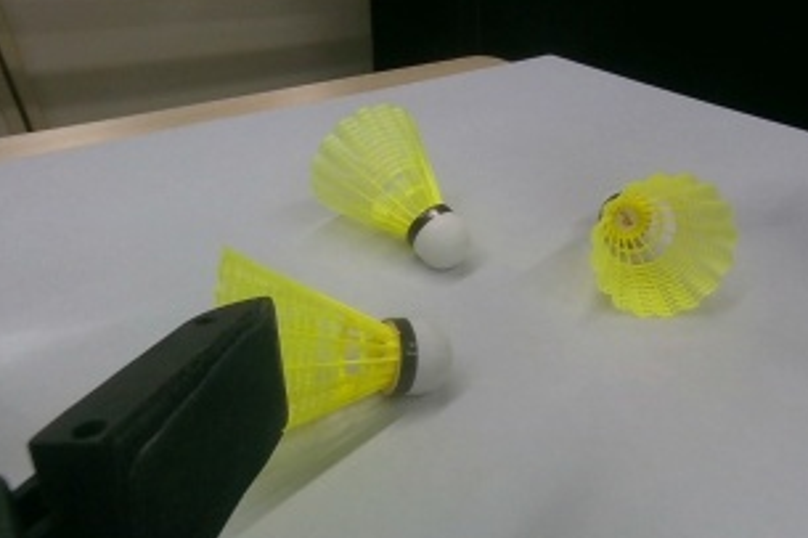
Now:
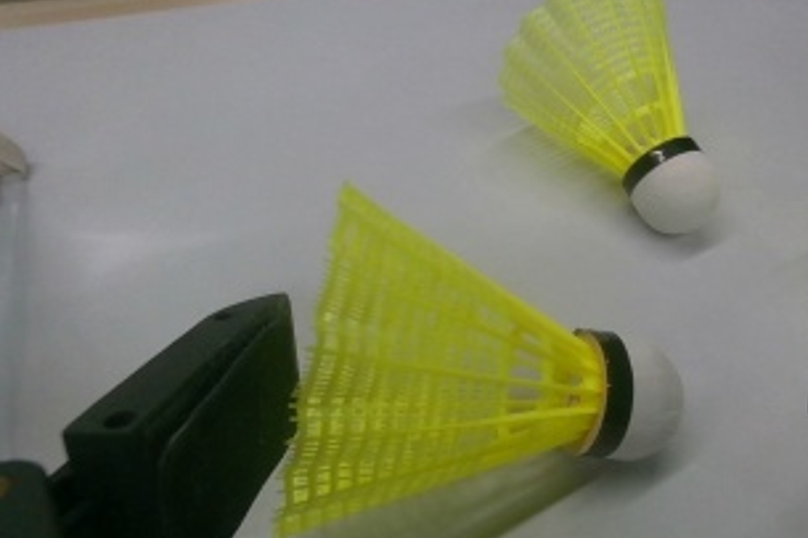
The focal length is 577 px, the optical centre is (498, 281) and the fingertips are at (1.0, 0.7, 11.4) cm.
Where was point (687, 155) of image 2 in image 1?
[444, 215]
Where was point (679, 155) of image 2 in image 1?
[438, 215]
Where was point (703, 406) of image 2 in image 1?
[471, 359]
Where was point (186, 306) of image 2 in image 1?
[93, 368]
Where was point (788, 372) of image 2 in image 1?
[529, 336]
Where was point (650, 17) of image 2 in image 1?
[406, 133]
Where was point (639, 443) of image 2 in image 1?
[427, 380]
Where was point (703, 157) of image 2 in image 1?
[455, 215]
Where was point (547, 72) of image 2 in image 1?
[343, 176]
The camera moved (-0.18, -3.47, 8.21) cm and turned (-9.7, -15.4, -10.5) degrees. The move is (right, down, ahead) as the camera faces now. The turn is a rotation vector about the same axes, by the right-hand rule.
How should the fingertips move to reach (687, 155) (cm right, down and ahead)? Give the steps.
Same point in image 1: (444, 215)
Lens distortion: small
With the camera's turn undone = (444, 215) rotated by (9.7, 15.4, 10.5) degrees = (624, 117)
Shift in x = 624 - 687 = -63 px
Pixels from centre = 624 - 498 = 126 px
Depth = (focal length · move right - pixels from centre · move ahead) / shift = (577 · (-0.18) - 126 · 8.21) / (-63) = (-103.86 - 1034.46) / (-63) = -1138.32 / (-63) = 18.1 cm
Right of the camera = (x - centre x) · depth / focal length = (687 - 498) · 18.1 / 577 = 5.9 cm
Down from the camera = (y - centre y) · depth / focal length = (155 - 281) · 18.1 / 577 = -4.0 cm
From the fingertips = (right, down, depth) - fingertips = (5.9, -4.0, 18.1) - (1.0, 0.7, 11.4) = (4.9, -4.7, 6.7) cm
Between the fingers? no
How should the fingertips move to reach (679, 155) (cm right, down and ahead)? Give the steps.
Same point in image 1: (438, 215)
Lens distortion: small
With the camera's turn undone = (438, 215) rotated by (9.7, 15.4, 10.5) degrees = (617, 116)
Shift in x = 617 - 679 = -62 px
Pixels from centre = 617 - 498 = 119 px
Depth = (focal length · move right - pixels from centre · move ahead) / shift = (577 · (-0.18) - 119 · 8.21) / (-62) = (-103.86 - 976.99) / (-62) = -1080.85 / (-62) = 17.4 cm
Right of the camera = (x - centre x) · depth / focal length = (679 - 498) · 17.4 / 577 = 5.5 cm
Down from the camera = (y - centre y) · depth / focal length = (155 - 281) · 17.4 / 577 = -3.8 cm
From the fingertips = (right, down, depth) - fingertips = (5.5, -3.8, 17.4) - (1.0, 0.7, 11.4) = (4.5, -4.5, 6.0) cm
Between the fingers? no
